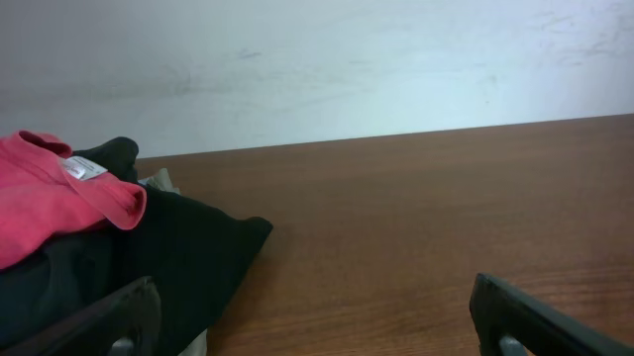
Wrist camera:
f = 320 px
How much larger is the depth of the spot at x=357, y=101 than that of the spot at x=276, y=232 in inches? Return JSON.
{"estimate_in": 8.4}
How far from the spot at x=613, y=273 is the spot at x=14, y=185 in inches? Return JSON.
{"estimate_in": 20.9}
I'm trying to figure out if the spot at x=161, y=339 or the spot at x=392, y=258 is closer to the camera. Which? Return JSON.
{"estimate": "spot at x=161, y=339"}
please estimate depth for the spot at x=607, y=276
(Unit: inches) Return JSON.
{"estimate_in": 12.2}
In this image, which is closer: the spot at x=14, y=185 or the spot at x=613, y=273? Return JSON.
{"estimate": "spot at x=14, y=185"}
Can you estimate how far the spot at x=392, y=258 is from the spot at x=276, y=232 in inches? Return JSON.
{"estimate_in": 5.6}
